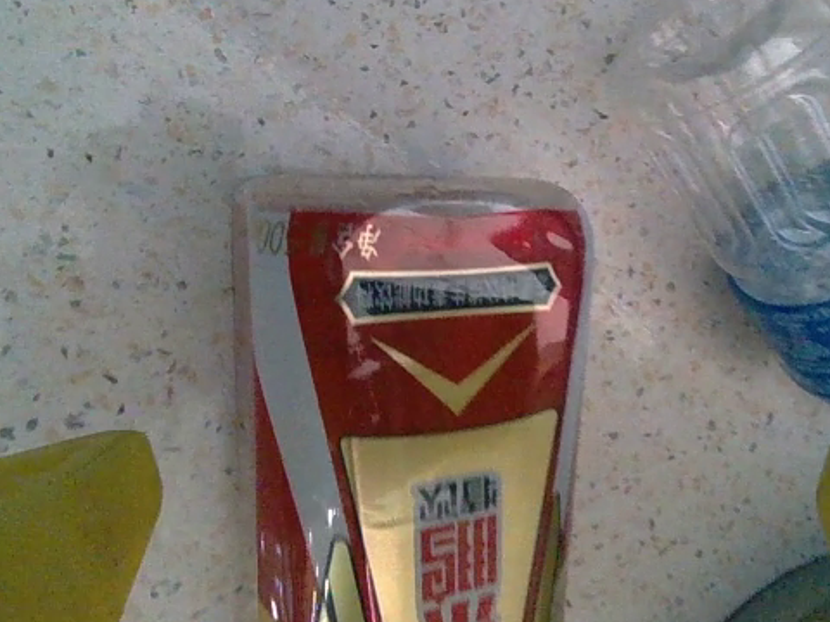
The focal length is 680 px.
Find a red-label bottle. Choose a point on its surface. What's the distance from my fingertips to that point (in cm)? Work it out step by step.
Where the fingertips would meet: at (486, 468), depth ≈ 9.3 cm
Red-label bottle: at (417, 413), depth ≈ 10.9 cm
Forward = object depth - fingertip depth = 10.9 - 9.3 = 1.6 cm
Right of the fingertips ≈ -1.1 cm
Down from the fingertips ≈ -0.3 cm
Straight-line distance = √(forward² + right² + down²) = √(1.6² + (-1.1)² + (-0.3)²) = 2.0 cm
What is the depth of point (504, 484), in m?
0.117
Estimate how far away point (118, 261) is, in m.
0.147
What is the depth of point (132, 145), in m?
0.147
